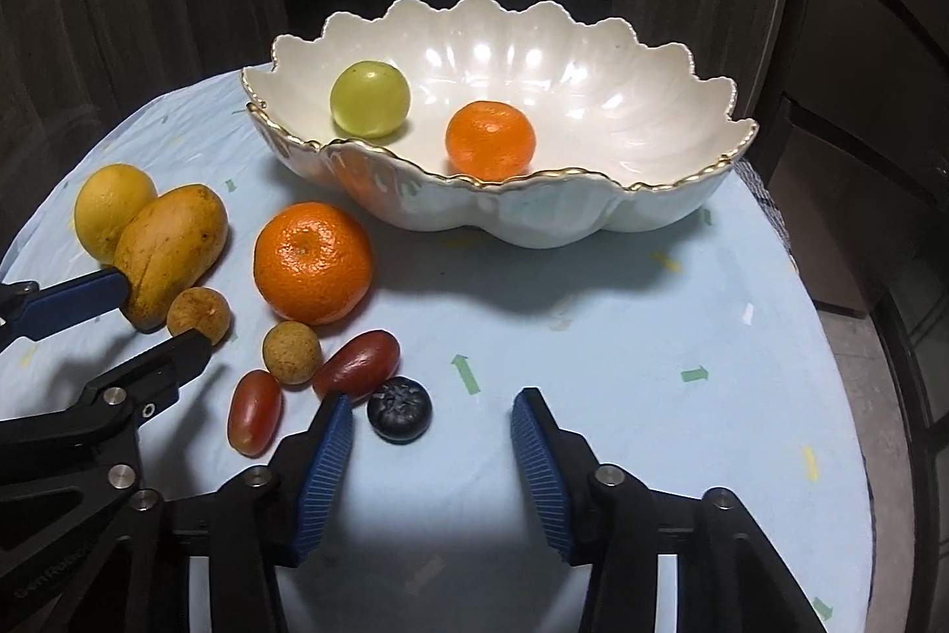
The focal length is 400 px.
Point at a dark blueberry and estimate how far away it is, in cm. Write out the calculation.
Location: (398, 409)
Opposite edges: (371, 426), (429, 394)
Size in pixels = √((429 − 371)² + (426 − 394)²) = 66 px
True size ≈ 2.1 cm
Depth = focal length × true size / size in pixels = 400 × 2.1 / 66 = 12.7 cm
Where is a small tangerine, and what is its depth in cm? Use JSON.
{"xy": [490, 139], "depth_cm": 17.6}
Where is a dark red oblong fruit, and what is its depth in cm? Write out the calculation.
Location: (359, 363)
Opposite edges: (319, 397), (395, 339)
Size in pixels = √((395 − 319)² + (397 − 339)²) = 96 px
True size ≈ 3.2 cm
Depth = focal length × true size / size in pixels = 400 × 3.2 / 96 = 13.3 cm
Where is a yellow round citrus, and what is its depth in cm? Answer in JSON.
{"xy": [112, 211], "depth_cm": 15.2}
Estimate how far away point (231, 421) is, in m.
0.119
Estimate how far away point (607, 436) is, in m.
0.120
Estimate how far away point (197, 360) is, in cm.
12.2
